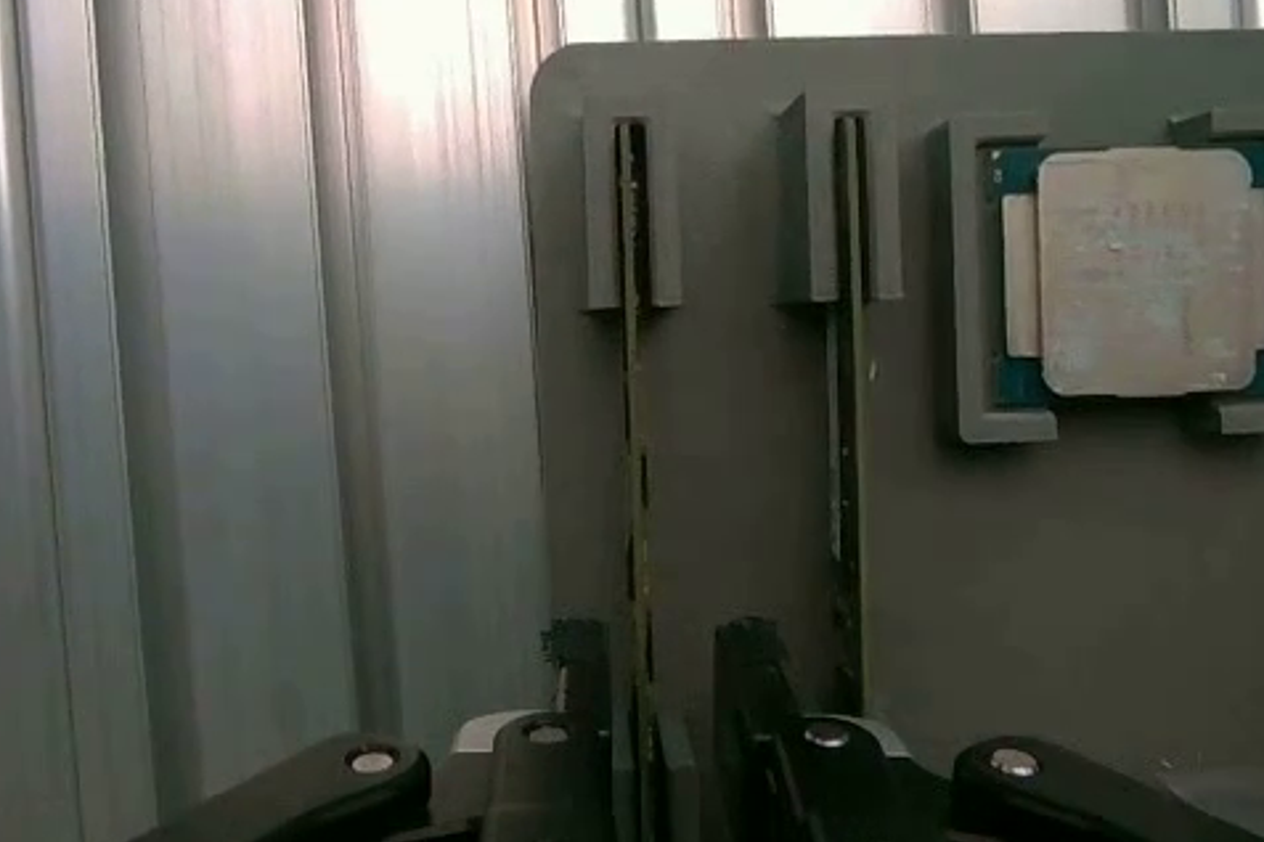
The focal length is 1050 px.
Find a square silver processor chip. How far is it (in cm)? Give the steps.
Pixel: (1156, 239)
Opposite edges: (1140, 149), (1140, 395)
Size in pixels = 395 - 149 = 246 px
Actual size ≈ 4.3 cm
Depth = focal length × actual size / size in pixels = 1050 × 4.3 / 246 = 18.4 cm
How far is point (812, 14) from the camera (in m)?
0.199
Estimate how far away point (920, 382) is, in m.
0.191
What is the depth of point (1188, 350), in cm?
18.0
